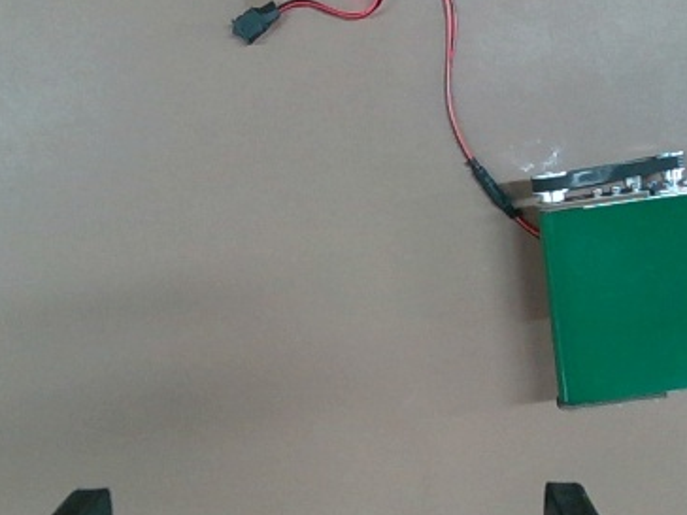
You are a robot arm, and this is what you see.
[request] closer one? the surface at column 648, row 387 / the surface at column 168, row 300
[reply] The surface at column 648, row 387, by the look of it.
[request] what is distance of the surface at column 85, row 461 to the camera
Report lengths in mm.
[reply] 653 mm, roughly.
[request] distance from the surface at column 546, row 76 to the surface at column 457, row 342? Report lengths in mm.
[reply] Roughly 231 mm.
[request] camera to the surface at column 457, row 342 distance pls
Report lengths in mm.
[reply] The camera is 618 mm from the surface at column 457, row 342.
[request] Give me the range from the camera to the surface at column 274, row 14. Report lengths in mm.
[reply] Around 568 mm.
[request] How far from the surface at column 85, row 461 is the surface at column 168, row 300? Report lengths in mm.
[reply] They're about 163 mm apart.
[request] Depth of the surface at column 546, row 76 from the viewer? Report lengths in mm.
[reply] Approximately 575 mm.
[request] For this image, determine the depth of the surface at column 308, row 319. Report lengths in mm.
[reply] Looks like 621 mm.
